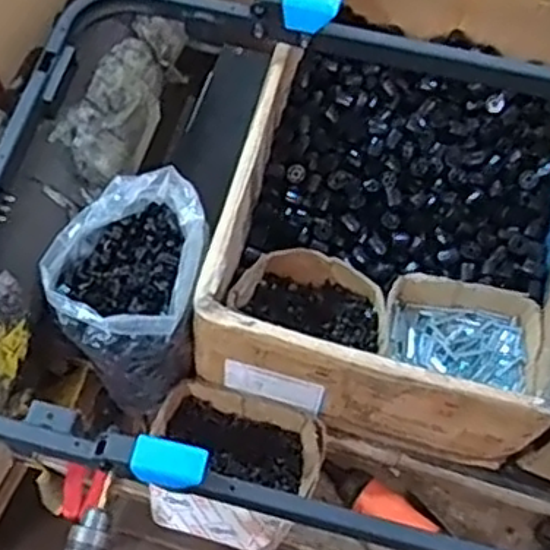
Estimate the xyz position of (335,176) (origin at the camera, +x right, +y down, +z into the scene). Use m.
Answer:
(0.068, -0.112, 0.962)

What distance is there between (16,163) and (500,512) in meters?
0.623

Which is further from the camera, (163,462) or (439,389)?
(439,389)

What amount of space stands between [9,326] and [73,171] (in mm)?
168

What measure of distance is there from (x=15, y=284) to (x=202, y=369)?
0.210 metres

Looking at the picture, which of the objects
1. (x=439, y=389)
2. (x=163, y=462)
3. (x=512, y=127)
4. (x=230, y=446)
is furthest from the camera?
(x=512, y=127)

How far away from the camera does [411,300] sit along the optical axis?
3.003 feet

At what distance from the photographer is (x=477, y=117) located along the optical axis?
1033 millimetres

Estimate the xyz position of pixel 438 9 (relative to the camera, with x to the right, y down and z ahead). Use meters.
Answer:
(0.195, -0.319, 1.032)

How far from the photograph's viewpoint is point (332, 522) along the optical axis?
0.650 meters

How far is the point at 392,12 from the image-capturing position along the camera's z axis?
1.043m

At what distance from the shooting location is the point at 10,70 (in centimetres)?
85.9

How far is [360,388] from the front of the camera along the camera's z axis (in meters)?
0.766

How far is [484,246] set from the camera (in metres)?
0.928

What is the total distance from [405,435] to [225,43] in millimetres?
588

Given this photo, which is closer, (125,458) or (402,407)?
(125,458)

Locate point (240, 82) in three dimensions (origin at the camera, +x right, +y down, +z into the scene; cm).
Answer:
(-4.8, -25.8, 112.9)

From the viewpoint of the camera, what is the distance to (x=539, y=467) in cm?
85.5

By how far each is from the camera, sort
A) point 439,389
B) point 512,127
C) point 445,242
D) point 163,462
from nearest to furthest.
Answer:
1. point 163,462
2. point 439,389
3. point 445,242
4. point 512,127

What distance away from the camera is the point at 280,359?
76.1 centimetres

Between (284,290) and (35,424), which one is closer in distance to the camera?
(35,424)

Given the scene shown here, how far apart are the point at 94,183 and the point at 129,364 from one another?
7.23 inches

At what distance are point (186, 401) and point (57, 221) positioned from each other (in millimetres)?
235
